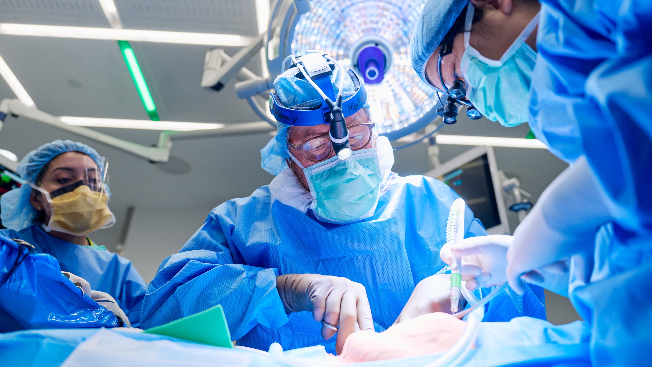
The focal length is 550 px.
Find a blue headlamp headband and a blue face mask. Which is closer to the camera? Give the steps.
Blue headlamp headband: at (324, 108), depth: about 101.2 cm
Blue face mask: at (499, 77), depth: about 79.6 cm
Depths: 79.6 < 101.2
Closer: blue face mask
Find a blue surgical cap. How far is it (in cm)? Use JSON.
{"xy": [295, 99], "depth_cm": 104.4}
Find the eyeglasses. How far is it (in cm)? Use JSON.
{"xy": [325, 147], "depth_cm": 104.1}
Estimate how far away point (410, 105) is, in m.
1.191
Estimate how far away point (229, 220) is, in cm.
105.5
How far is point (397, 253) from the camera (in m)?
1.002
